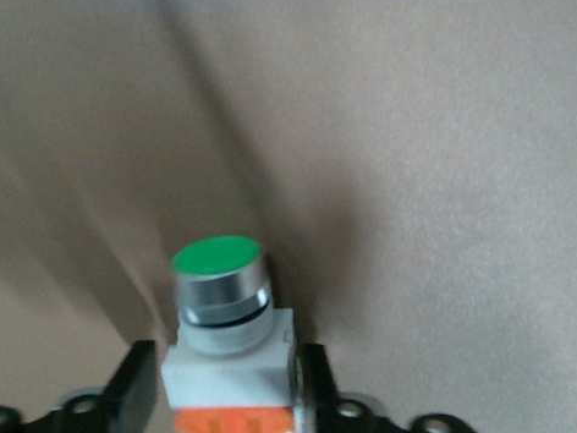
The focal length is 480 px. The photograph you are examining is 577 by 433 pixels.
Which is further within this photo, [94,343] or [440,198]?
[94,343]

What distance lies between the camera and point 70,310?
0.156 m

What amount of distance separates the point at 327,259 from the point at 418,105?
51mm

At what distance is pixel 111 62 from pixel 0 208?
6.1 centimetres

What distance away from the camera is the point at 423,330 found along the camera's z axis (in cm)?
15.0

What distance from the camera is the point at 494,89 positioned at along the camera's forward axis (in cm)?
12.5

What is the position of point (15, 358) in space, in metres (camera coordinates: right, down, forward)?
(-0.099, 0.052, 0.165)

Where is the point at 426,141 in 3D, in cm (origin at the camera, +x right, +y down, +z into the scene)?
(3.7, -2.0, 13.0)

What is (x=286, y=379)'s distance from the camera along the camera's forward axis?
0.124 meters

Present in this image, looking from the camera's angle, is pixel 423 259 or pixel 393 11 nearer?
pixel 393 11

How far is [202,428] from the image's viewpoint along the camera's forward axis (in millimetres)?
132

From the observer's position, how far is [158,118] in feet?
0.434

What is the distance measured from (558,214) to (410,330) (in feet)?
0.176

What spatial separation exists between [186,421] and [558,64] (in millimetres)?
136

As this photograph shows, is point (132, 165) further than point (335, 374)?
No

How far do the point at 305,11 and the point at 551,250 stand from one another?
0.096 meters

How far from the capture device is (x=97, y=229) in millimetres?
145

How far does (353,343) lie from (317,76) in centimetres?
8.3

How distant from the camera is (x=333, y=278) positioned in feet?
0.479

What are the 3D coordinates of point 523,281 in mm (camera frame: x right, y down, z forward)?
(69, 19, 143)

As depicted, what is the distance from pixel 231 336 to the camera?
12.3 centimetres
